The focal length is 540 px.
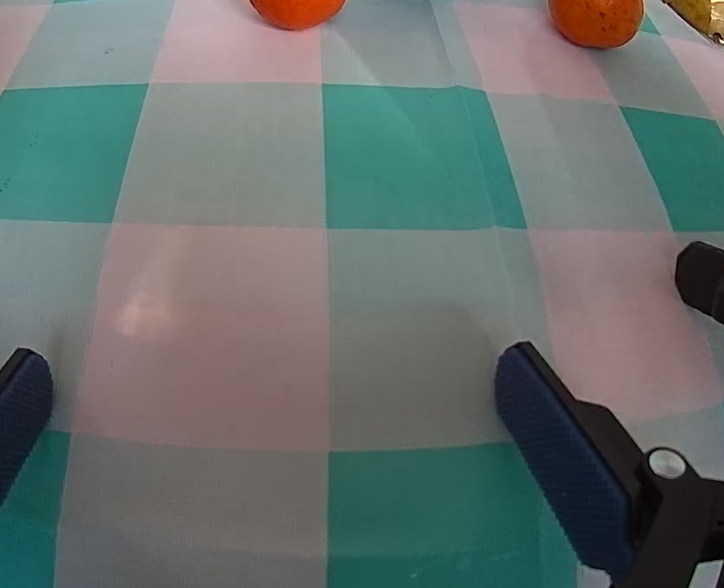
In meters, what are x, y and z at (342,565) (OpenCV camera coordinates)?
(-0.002, 0.057, 0.102)

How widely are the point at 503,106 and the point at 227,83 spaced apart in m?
0.09

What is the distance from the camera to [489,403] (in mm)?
122

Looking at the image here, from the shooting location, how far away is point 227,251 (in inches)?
5.15

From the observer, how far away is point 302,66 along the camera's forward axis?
0.17 meters

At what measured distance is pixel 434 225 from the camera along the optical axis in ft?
0.47

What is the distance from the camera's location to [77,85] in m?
0.15

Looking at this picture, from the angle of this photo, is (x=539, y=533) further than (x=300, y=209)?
No

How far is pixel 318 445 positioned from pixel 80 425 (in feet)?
0.17

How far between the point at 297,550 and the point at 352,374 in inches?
1.63

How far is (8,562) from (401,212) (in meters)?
0.13

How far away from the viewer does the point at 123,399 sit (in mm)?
110

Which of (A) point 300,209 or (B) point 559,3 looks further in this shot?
(B) point 559,3

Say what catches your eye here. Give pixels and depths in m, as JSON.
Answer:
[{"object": "tabletop", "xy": [226, 173], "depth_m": 0.142}]

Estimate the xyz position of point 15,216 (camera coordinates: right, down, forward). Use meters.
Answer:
(-0.096, -0.019, 0.126)

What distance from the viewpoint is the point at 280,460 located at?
110 millimetres

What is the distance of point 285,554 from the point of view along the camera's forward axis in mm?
101

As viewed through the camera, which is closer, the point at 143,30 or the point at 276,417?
the point at 276,417
